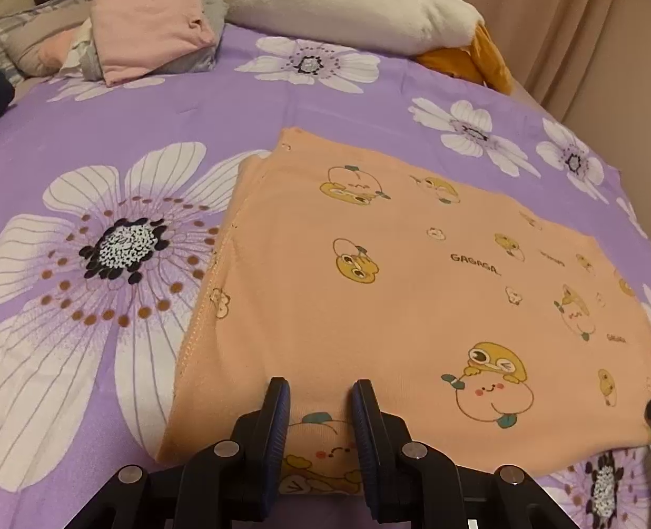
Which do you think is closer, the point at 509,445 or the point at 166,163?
the point at 509,445

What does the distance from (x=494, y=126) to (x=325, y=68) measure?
322mm

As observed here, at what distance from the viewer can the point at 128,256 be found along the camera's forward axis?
140mm

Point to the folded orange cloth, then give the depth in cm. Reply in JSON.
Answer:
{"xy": [404, 289], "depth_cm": 15.8}

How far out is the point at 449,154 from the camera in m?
0.343

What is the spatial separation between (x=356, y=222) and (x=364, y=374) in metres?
0.094

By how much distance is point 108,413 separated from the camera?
89 millimetres

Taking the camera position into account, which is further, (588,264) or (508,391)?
(588,264)

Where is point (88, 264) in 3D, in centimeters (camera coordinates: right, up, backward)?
(-11.7, 0.4, -13.1)

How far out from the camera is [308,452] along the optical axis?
96 millimetres

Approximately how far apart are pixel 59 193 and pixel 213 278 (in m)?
0.151

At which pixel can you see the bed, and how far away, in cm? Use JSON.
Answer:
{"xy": [60, 394], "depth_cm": 8.6}

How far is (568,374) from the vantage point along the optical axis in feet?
0.467

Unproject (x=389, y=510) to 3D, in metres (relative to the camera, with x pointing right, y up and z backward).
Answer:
(0.015, -0.055, -0.057)

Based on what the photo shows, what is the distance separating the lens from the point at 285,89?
38.0 cm

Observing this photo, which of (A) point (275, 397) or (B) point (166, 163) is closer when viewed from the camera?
(A) point (275, 397)

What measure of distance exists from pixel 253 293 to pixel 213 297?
0.057 feet

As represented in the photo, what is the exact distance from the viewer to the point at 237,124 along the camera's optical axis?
27.3 cm

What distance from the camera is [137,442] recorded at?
0.086m
